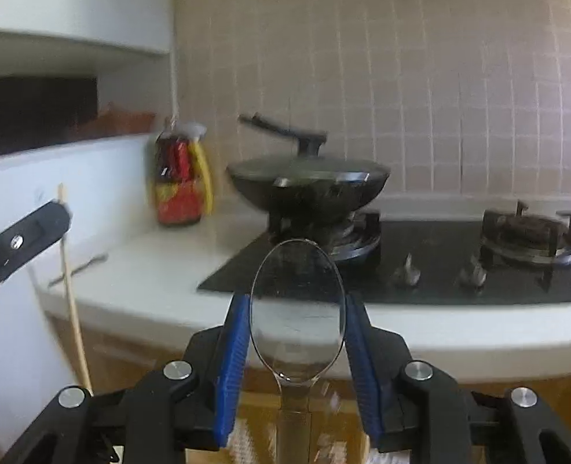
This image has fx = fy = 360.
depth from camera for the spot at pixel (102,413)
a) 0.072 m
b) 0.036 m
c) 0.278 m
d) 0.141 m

a)

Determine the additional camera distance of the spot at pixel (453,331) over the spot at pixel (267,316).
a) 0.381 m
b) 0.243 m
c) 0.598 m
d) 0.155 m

b)

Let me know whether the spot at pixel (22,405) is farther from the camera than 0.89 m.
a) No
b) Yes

a)

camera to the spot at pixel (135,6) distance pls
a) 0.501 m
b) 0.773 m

b)

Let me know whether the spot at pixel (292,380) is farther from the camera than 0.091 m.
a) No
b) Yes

b)

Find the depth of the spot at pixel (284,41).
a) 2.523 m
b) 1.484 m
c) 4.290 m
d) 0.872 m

d)

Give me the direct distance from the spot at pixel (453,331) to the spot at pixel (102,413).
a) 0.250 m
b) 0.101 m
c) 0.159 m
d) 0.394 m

d)

